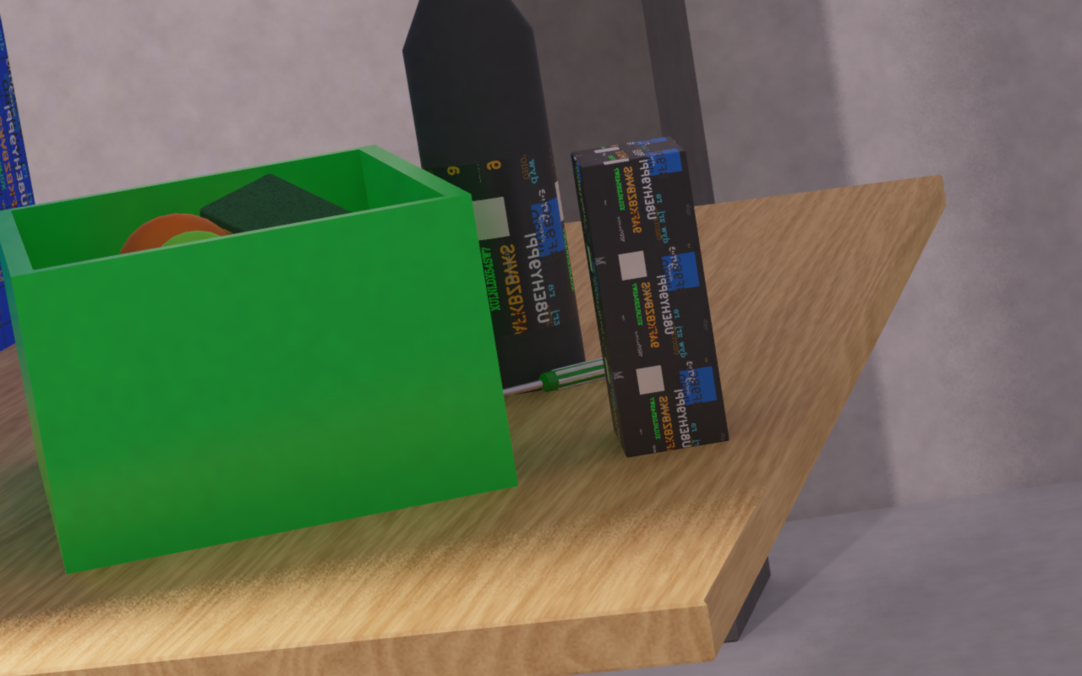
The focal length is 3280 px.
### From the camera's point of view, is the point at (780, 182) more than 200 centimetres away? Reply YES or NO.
YES

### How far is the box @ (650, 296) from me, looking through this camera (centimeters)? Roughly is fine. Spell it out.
One hundred eighty-nine centimetres

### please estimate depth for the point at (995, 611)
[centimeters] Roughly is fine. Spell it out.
Four hundred seventy-nine centimetres

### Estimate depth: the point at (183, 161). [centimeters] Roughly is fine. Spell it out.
Five hundred fifty-one centimetres

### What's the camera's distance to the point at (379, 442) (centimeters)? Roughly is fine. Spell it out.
One hundred eighty-six centimetres

